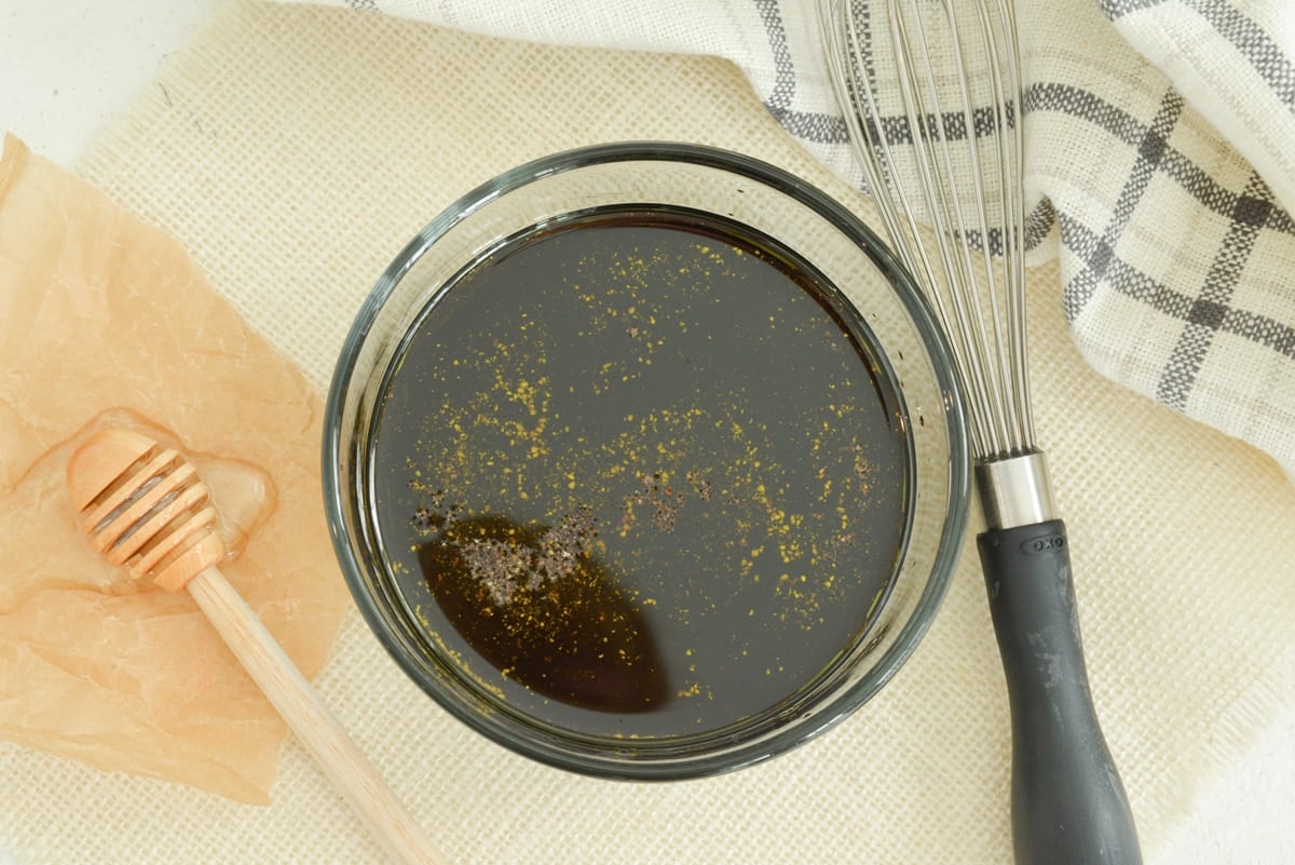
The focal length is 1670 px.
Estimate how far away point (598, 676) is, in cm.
39.5
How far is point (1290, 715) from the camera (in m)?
0.419
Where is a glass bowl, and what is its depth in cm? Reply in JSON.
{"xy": [649, 459], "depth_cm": 39.5}
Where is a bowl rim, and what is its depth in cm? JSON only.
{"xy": [922, 327], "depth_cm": 37.9}
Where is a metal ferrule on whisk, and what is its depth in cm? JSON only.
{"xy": [1014, 491], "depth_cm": 38.9}
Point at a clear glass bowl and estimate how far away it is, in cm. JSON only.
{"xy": [763, 215], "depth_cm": 40.7}
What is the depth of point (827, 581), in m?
0.396
